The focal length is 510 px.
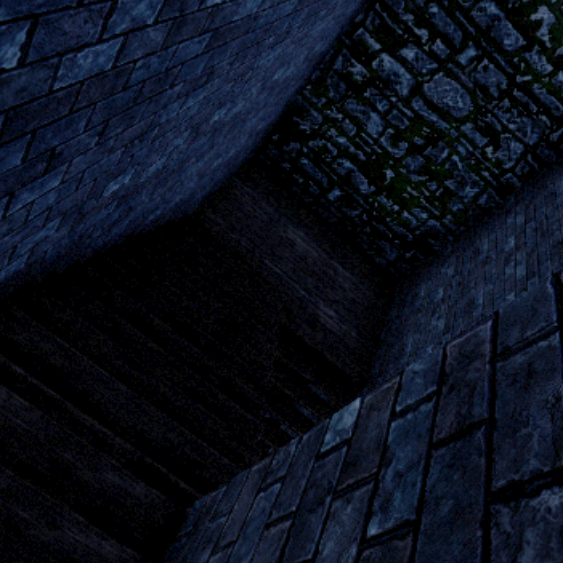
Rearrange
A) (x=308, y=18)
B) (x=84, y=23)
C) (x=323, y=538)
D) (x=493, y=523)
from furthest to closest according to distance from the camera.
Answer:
(x=308, y=18), (x=84, y=23), (x=323, y=538), (x=493, y=523)

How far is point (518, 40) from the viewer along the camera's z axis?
7.43 m

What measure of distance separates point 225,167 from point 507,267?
4455 mm

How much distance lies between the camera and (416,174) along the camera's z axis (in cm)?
924

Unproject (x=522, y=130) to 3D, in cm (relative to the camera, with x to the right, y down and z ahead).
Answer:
(403, -252, 813)

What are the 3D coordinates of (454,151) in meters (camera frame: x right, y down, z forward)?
(3.09, -2.30, 8.74)

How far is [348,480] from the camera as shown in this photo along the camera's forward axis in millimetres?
1414

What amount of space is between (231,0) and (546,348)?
8.41 feet

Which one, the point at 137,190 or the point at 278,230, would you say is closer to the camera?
the point at 137,190

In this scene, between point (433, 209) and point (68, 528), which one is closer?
point (68, 528)

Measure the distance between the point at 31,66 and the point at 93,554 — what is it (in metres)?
1.79

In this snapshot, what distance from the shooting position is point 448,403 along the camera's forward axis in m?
1.24

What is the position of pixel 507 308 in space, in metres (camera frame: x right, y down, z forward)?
(0.60, 0.07, 1.30)

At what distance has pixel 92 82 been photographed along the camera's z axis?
216cm

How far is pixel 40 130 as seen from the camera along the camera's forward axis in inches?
83.0

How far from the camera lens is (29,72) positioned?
1747mm

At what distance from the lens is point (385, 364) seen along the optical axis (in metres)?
8.40

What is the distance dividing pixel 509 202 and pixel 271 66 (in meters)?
5.38

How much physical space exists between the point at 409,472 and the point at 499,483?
0.98 feet

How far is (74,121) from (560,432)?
220 cm

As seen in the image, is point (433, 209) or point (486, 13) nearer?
point (486, 13)

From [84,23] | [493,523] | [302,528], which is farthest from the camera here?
[84,23]

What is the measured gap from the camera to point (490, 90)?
26.2 ft
